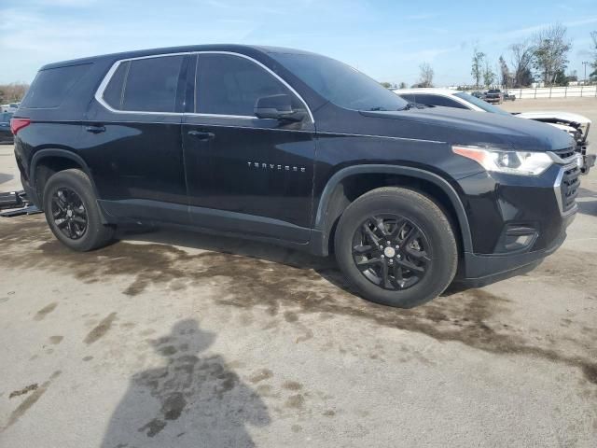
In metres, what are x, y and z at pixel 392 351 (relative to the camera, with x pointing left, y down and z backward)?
(-0.56, 0.76, -2.91)

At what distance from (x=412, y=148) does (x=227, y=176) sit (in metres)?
1.47

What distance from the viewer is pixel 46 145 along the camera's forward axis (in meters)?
4.70

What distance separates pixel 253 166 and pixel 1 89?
74916 millimetres

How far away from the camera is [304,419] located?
235cm

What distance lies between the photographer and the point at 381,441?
2.19 meters

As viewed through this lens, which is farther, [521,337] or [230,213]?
[230,213]

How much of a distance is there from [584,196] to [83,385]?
6.98 meters

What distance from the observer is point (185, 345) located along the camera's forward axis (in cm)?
304

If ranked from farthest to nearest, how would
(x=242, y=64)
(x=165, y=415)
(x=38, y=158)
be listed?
(x=38, y=158)
(x=242, y=64)
(x=165, y=415)

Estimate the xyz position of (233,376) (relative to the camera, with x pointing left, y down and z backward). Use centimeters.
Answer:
(36, 85, -270)

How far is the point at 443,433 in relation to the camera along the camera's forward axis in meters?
2.23

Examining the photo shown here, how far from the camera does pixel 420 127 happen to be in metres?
3.13

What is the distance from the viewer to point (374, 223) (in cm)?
333

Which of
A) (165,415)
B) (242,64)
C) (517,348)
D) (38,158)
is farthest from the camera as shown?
(38,158)

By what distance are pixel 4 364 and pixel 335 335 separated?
202 cm

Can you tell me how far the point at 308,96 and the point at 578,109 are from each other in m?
32.6

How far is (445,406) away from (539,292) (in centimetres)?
174

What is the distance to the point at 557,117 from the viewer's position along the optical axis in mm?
7902

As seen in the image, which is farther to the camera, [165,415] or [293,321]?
[293,321]

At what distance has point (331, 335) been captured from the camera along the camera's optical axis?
3117 mm

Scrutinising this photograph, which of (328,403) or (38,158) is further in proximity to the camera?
(38,158)

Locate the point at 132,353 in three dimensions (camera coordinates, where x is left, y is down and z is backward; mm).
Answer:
(1011, 789, -2967)
